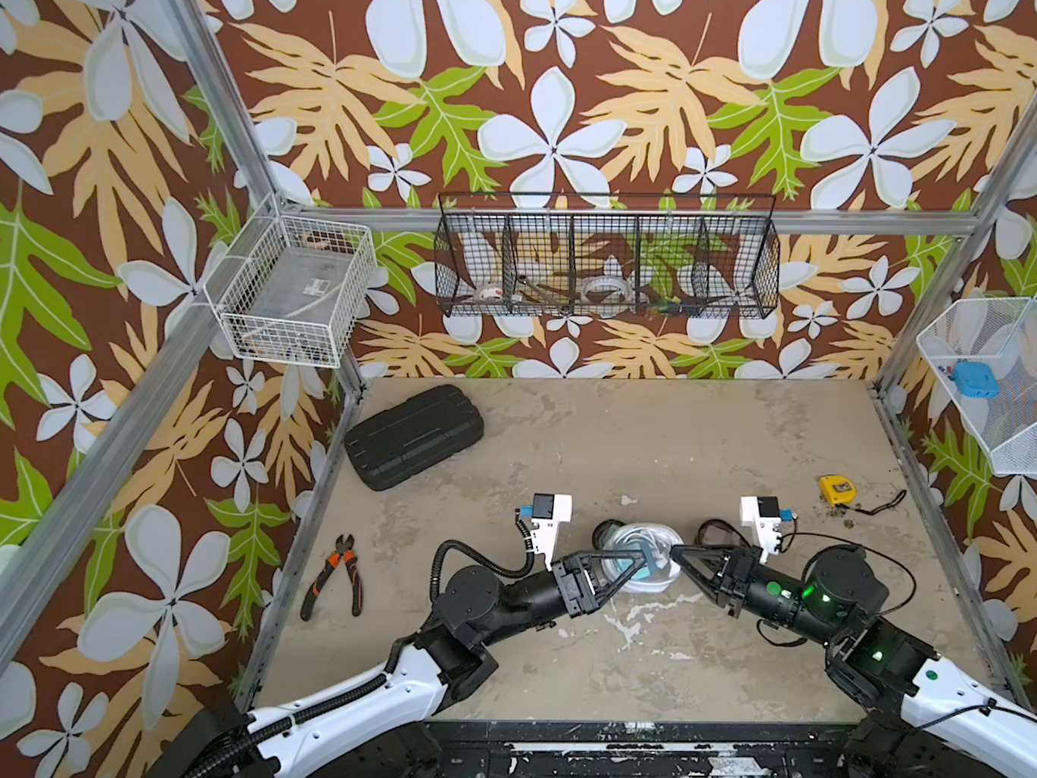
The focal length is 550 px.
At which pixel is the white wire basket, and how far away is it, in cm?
(288, 290), 86.9 cm
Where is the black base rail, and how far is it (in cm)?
(817, 766), 76.6 cm
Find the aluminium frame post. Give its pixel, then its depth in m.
(275, 195), 0.904 m
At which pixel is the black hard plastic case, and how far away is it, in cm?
(381, 449), 104.3 cm
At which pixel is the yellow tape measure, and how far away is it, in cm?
(839, 490), 103.9 cm
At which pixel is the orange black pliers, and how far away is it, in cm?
(344, 544), 97.6 cm
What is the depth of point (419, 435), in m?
1.057
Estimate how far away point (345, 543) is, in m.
0.979
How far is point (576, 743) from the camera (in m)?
0.796
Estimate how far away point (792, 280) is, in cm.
106.6
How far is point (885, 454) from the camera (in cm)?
113.5
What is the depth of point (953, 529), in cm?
106.2
